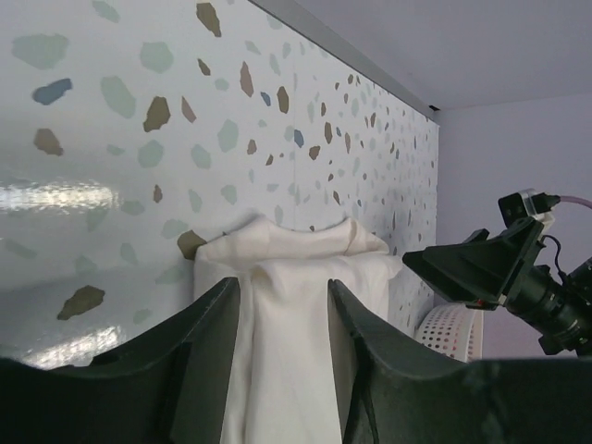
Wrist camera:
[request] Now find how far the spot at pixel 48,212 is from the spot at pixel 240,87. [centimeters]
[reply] 13.2 cm
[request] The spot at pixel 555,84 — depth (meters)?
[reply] 0.558 m
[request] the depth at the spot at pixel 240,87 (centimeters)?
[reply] 22.4 cm
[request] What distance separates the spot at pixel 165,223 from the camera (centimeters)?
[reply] 18.3 cm
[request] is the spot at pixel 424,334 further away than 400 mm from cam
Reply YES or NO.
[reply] YES
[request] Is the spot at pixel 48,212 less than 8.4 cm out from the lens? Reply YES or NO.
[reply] NO
